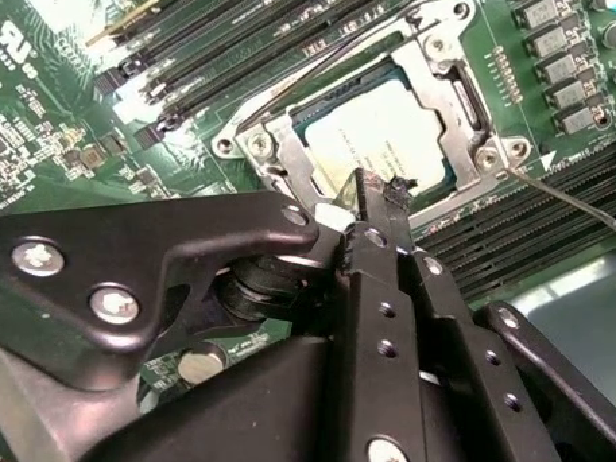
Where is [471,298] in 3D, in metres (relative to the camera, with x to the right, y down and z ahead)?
(0.071, 0.029, 0.227)

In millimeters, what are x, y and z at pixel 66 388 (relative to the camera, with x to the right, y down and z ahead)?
(-31, 21, 71)

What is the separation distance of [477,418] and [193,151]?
0.148m

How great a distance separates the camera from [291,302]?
0.116m

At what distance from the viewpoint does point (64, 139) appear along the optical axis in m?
0.196

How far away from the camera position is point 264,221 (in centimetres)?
10.8

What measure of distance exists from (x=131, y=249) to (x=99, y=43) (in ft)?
0.410

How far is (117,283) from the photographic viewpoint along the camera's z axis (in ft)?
0.250

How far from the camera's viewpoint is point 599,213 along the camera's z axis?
0.205 meters

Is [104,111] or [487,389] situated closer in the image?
[487,389]

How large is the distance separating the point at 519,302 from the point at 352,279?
5.93 inches

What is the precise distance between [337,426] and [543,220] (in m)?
0.171

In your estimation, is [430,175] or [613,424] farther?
[430,175]

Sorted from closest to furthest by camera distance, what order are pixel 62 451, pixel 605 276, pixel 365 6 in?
1. pixel 62 451
2. pixel 365 6
3. pixel 605 276

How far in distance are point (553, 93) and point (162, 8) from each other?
0.443 feet

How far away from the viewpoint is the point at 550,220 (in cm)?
21.1

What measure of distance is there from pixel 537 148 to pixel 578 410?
126mm

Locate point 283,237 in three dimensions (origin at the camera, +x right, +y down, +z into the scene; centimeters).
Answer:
(-0.5, 0.1, 10.9)

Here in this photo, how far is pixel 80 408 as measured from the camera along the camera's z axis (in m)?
0.069

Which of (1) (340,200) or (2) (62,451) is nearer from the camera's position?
(2) (62,451)

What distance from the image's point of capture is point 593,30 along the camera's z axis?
0.584ft

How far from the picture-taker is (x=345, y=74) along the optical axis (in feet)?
0.601

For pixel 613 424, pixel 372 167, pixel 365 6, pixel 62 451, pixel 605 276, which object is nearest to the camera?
pixel 62 451
